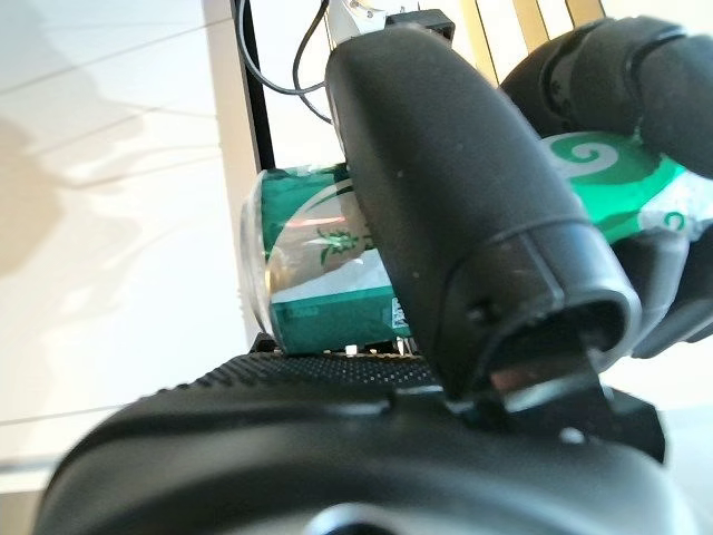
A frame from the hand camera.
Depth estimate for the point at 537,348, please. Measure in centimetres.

5.3 centimeters

